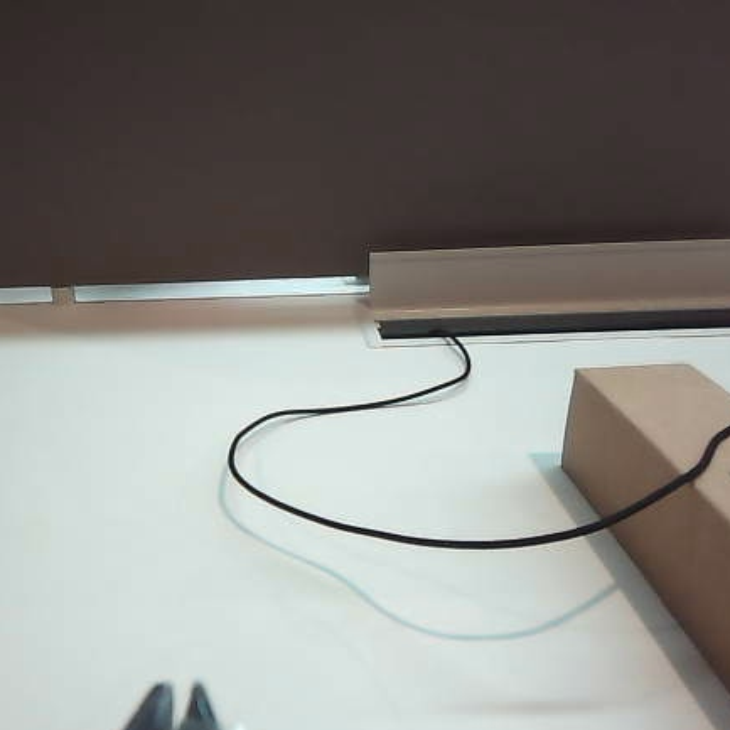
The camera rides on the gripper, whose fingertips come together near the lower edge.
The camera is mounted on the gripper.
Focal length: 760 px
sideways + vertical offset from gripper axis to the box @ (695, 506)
The gripper should go 19.4 centimetres to the right and 11.6 centimetres down.

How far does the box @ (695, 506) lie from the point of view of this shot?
Close to 32.6 centimetres.

